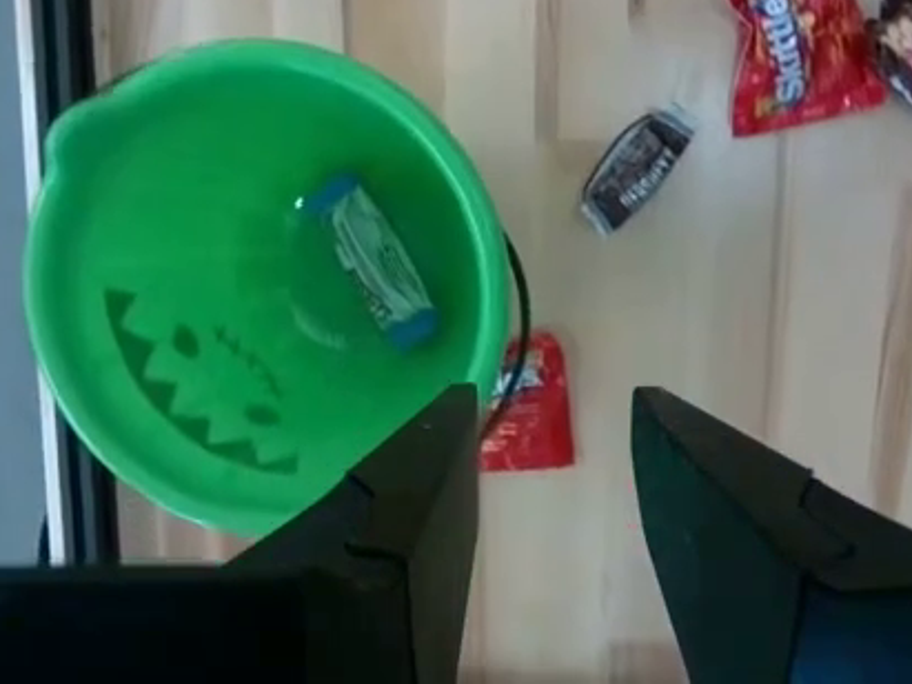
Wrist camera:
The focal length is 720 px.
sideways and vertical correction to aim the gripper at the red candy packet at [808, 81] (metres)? 0.136 to the right and 0.034 up
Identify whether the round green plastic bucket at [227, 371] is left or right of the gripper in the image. left
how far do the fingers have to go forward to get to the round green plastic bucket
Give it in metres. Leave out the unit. 0.193
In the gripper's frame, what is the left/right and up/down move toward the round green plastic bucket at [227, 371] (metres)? 0.130 to the left and 0.088 down
